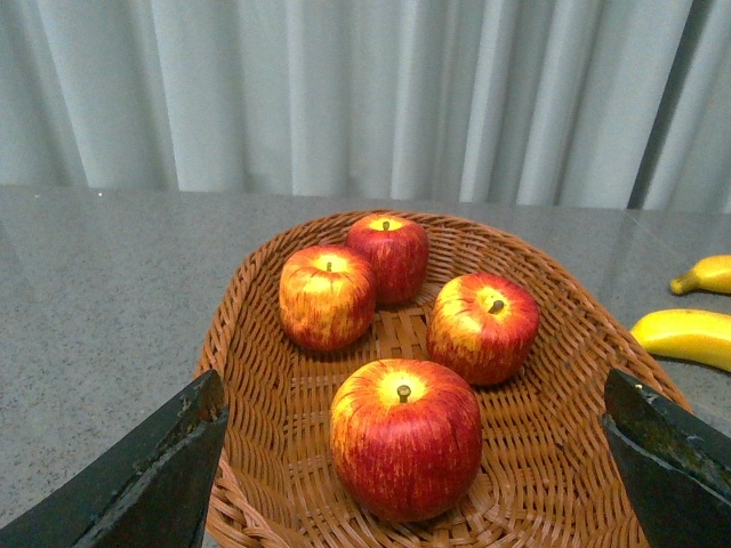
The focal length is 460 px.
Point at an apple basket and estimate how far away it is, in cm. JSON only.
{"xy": [546, 488], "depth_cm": 23.6}
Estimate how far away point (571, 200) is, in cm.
67.7
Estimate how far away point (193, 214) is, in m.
0.58
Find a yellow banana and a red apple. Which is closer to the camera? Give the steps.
Yellow banana: at (709, 274), depth ≈ 43.5 cm
Red apple: at (394, 242), depth ≈ 34.1 cm
Compare the depths: 34.1 < 43.5
Closer to the camera: red apple
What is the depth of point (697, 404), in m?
0.31
